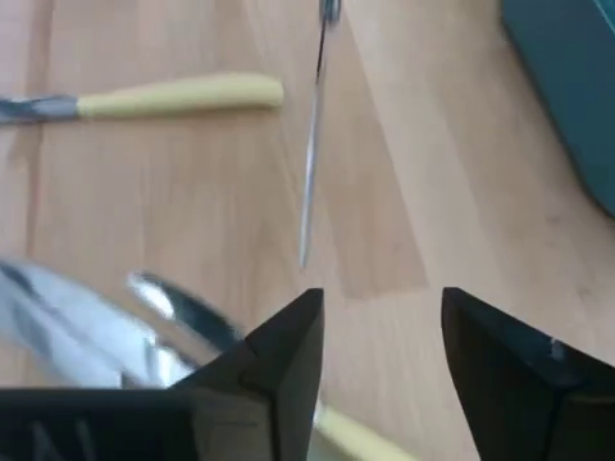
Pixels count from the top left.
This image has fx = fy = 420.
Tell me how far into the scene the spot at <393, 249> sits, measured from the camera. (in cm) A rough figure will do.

Roughly 22 cm.

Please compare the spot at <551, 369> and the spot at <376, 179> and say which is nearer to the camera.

The spot at <551, 369> is nearer.

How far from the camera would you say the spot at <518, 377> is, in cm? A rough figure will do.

About 7 cm from the camera.

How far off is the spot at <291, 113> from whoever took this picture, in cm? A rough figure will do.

25 cm, roughly.

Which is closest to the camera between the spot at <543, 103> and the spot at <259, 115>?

It's the spot at <259, 115>.

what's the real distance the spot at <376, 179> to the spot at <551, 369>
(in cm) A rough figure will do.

Roughly 19 cm in a straight line.

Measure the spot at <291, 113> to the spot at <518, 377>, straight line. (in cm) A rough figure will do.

About 21 cm.

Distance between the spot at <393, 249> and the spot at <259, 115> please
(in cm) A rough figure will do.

Estimated: 11 cm.

